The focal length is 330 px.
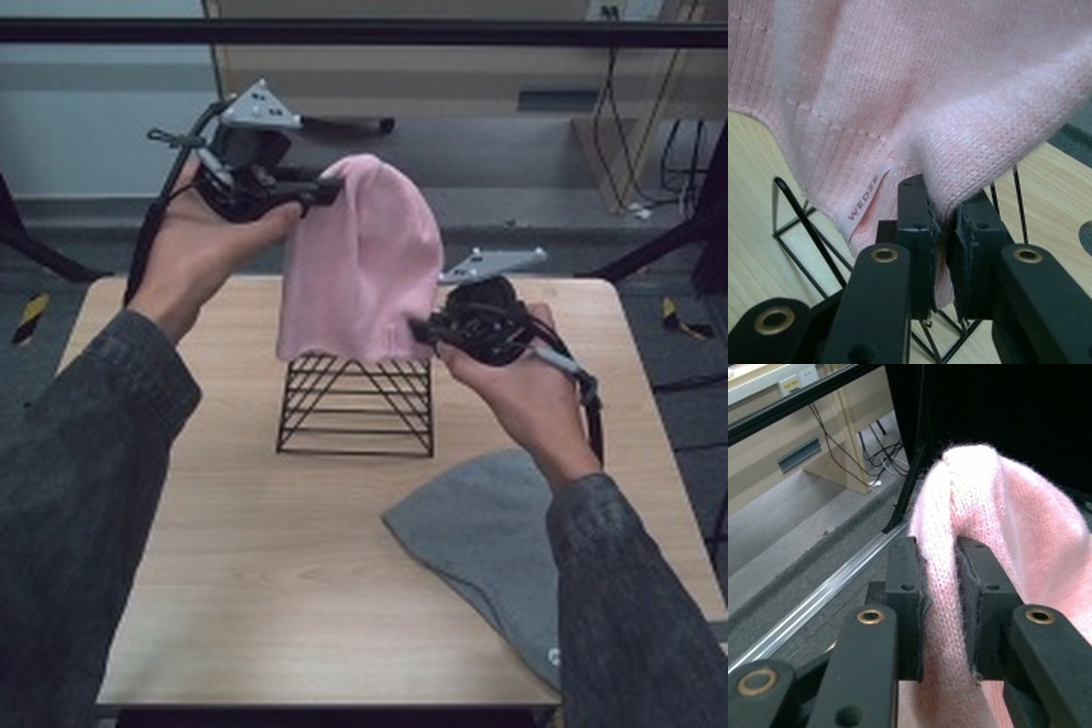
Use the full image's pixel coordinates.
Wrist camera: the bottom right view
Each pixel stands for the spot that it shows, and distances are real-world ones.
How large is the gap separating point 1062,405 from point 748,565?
4.788 ft

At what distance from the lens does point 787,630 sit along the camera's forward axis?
121.2 centimetres

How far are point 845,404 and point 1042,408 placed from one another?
0.83 metres

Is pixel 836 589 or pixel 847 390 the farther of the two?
pixel 847 390

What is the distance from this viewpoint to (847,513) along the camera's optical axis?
1.65 m

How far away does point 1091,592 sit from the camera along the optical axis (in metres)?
0.18

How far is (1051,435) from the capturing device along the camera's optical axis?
4.348 feet

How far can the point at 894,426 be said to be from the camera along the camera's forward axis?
222.2 centimetres

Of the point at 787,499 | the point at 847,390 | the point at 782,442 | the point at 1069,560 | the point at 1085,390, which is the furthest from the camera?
the point at 787,499

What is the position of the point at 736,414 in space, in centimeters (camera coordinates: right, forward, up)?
(-59.3, 110.4, 44.8)

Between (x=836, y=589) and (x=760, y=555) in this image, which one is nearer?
(x=836, y=589)

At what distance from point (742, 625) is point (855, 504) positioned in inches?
30.63

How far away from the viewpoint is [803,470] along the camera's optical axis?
6.563ft

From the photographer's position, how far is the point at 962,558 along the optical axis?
0.305 feet

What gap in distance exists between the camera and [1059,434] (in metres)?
1.30

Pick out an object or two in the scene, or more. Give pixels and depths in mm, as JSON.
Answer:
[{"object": "pink wool", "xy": [989, 504], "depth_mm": 99}]

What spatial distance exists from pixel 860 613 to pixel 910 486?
1434 millimetres

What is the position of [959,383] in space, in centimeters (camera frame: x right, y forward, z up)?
(20.9, 140.1, 69.4)
